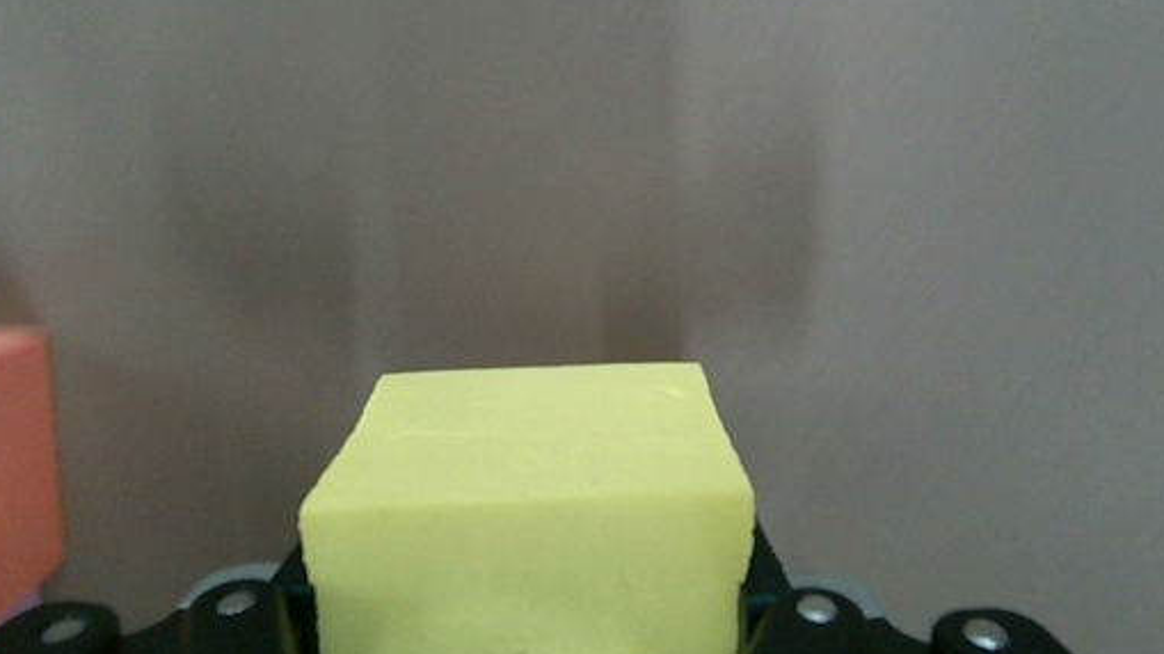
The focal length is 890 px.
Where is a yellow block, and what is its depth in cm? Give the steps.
Location: (529, 533)
Opposite edges: (307, 560), (746, 560)
Size in pixels = 746 - 307 = 439 px
Real size ≈ 6.2 cm
Distance = focal length * real size / size in pixels = 890 * 6.2 / 439 = 12.6 cm
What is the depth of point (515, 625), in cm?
12.5
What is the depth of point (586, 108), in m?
0.19
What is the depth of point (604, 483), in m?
0.13
